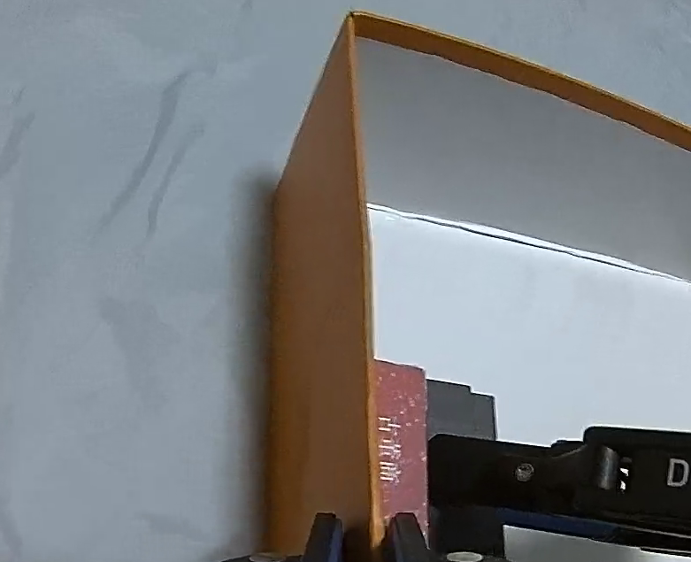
Query: Identify the one closer to the camera: the black box at (460, 406) or the spot at pixel (573, 270).
Result: The black box at (460, 406)
Query: Depth estimate for the red box at (399, 419), please. Round it.
Result: 19 centimeters
Query: From where the camera is, is the spot at pixel (35, 36) the more distant one compared to the spot at pixel (277, 458)?
Result: Yes
Query: Under 20 centimeters from the camera, the spot at pixel (100, 118)?
Result: No
Query: How much is the distance from the red box at (399, 419) to the black box at (460, 406)? Round it.
Result: 3 centimeters
Query: Between the spot at pixel (193, 418) and the orange box at (318, 278), which is nearer the lens?
Result: The orange box at (318, 278)
